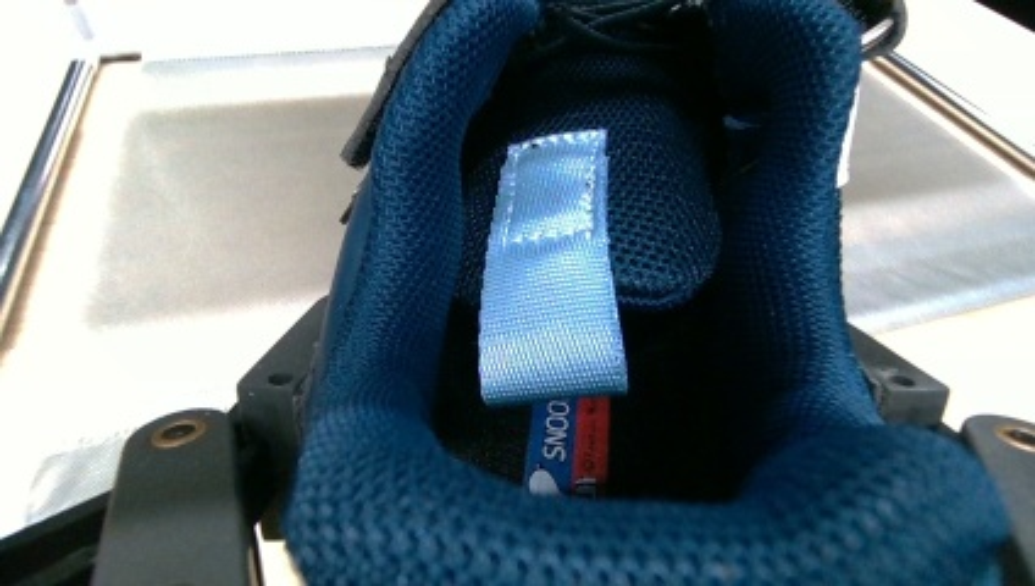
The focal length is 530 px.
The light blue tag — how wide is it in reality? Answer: 1.7cm
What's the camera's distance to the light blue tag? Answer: 6.9cm
